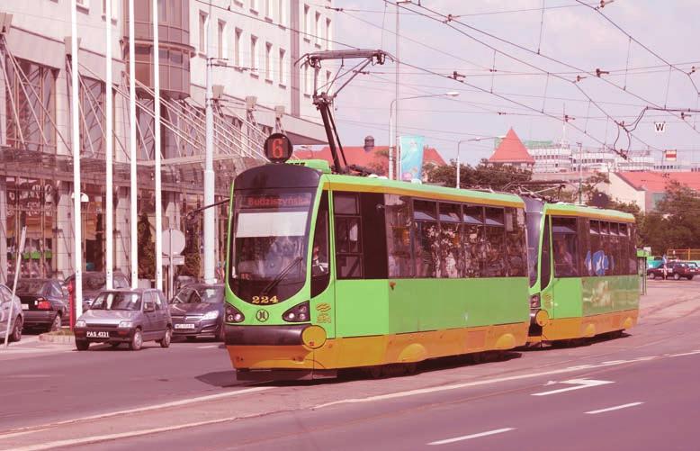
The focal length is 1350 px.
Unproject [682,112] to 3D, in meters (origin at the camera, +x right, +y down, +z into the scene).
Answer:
(12.29, -4.16, 49.78)

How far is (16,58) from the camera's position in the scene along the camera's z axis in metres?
44.2

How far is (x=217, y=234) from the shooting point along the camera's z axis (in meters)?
62.2

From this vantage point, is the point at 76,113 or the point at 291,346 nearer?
the point at 291,346

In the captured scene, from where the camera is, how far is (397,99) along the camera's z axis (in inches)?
2109

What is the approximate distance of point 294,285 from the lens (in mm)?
18531

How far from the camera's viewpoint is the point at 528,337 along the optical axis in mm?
28141

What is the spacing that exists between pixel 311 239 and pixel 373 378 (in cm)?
279

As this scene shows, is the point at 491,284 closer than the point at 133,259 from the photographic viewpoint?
Yes

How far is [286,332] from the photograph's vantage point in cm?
1841

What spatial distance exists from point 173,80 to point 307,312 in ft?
121

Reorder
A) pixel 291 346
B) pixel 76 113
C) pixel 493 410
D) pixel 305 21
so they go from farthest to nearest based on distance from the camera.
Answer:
pixel 305 21, pixel 76 113, pixel 291 346, pixel 493 410

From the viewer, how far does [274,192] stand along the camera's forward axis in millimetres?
19047

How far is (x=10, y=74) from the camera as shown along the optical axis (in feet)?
142

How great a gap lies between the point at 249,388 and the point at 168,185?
3368cm

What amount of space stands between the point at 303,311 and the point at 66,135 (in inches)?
1206

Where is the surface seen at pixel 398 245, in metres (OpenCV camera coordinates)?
(0.73, 0.30, 20.38)

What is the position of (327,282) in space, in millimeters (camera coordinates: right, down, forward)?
(-319, 789, 18750)

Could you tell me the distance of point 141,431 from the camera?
13.1 metres

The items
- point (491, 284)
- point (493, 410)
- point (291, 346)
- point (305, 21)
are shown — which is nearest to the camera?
point (493, 410)

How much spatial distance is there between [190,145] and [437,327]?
118 feet

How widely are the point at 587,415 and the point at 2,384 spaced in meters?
9.99

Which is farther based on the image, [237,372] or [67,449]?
[237,372]
